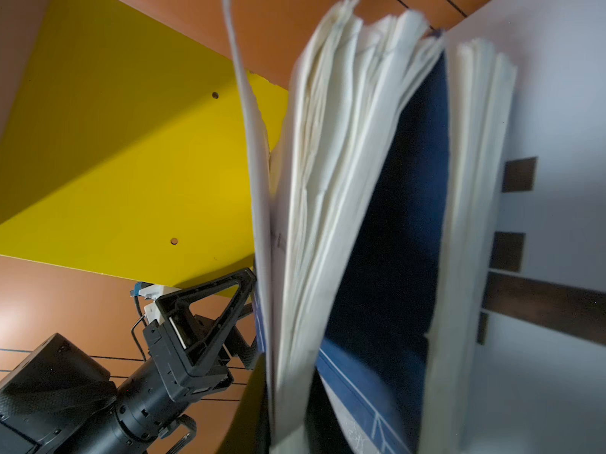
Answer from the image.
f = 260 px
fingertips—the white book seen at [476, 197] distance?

Roughly 3.3 in.

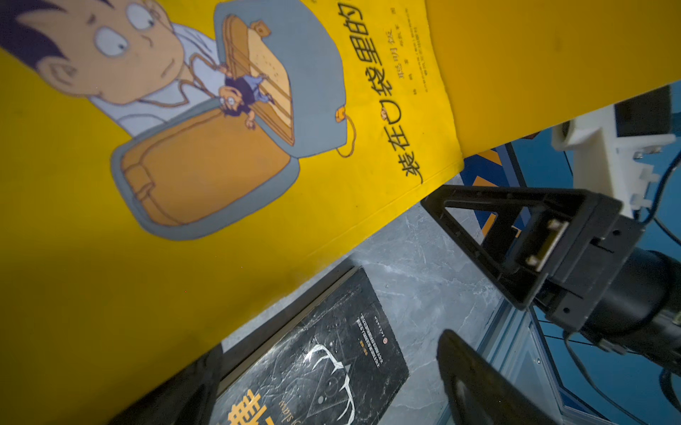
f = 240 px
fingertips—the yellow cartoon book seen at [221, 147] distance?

Roughly 3.2 in.

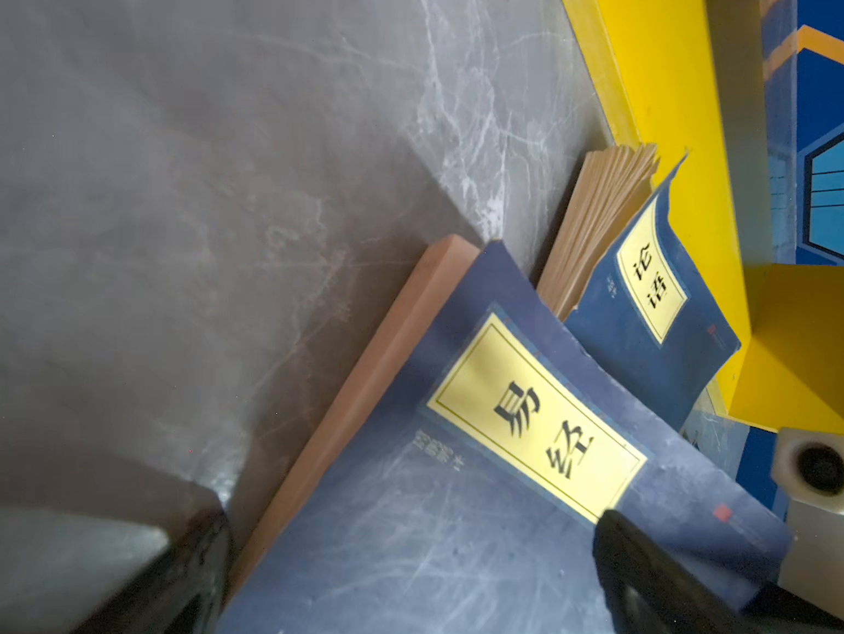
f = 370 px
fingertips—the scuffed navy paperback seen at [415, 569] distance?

Roughly 0.8 in.

